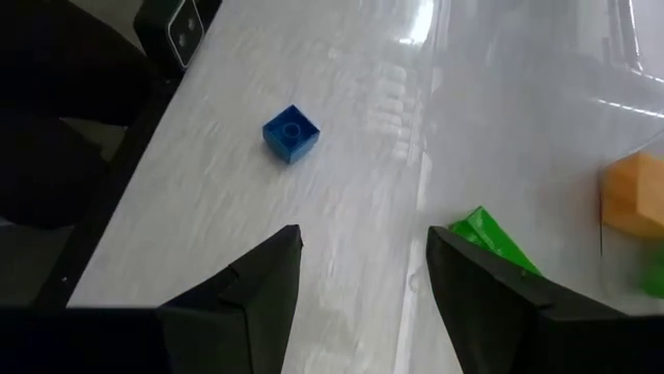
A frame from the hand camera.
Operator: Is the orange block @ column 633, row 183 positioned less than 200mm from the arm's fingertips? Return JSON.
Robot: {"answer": false}
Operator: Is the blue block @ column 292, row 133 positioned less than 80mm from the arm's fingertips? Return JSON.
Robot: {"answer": false}
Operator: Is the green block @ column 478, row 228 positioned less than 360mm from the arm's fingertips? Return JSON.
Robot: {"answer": true}
